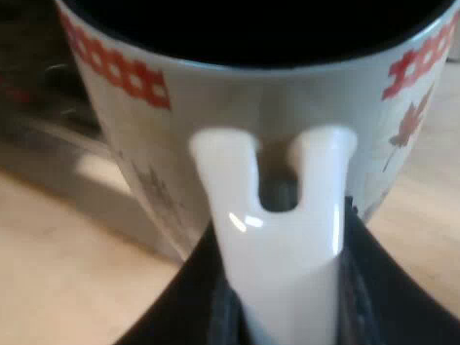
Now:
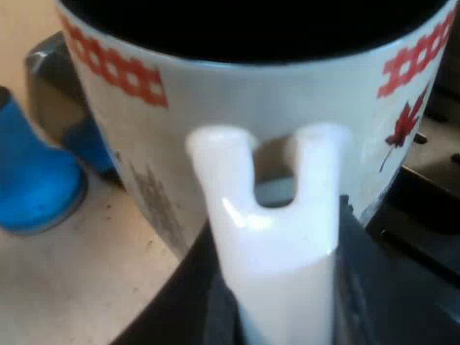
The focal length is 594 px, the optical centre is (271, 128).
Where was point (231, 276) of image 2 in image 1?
moved
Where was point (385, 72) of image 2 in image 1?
moved
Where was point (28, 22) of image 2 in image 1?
out of view
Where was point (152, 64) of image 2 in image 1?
moved
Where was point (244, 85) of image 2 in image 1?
moved
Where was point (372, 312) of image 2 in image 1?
on the gripper
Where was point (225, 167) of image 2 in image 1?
moved
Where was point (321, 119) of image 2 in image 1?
moved
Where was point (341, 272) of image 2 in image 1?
on the gripper
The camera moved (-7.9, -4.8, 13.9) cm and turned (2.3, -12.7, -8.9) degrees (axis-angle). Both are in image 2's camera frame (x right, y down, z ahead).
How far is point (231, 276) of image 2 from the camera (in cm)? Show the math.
Match in image 1: it moved, so can't triangulate
Depth by eye ≈ 8.6 cm
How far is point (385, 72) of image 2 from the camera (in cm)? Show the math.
Match in image 1: it moved, so can't triangulate
Depth by eye ≈ 9.9 cm
